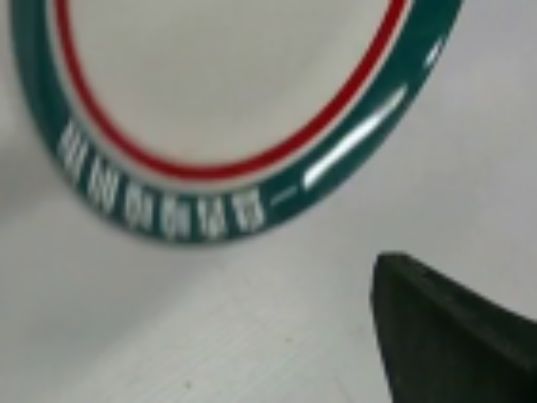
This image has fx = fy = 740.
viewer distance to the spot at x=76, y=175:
23.3 centimetres.
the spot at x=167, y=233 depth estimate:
26.9 centimetres.
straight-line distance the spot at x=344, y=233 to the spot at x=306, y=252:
3.4 centimetres.
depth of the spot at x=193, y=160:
27.7 centimetres.
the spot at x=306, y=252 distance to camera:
51.7 centimetres.
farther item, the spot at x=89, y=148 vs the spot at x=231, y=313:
The spot at x=231, y=313.
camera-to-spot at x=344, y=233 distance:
53.3 centimetres.
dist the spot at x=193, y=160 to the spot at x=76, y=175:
5.6 centimetres.
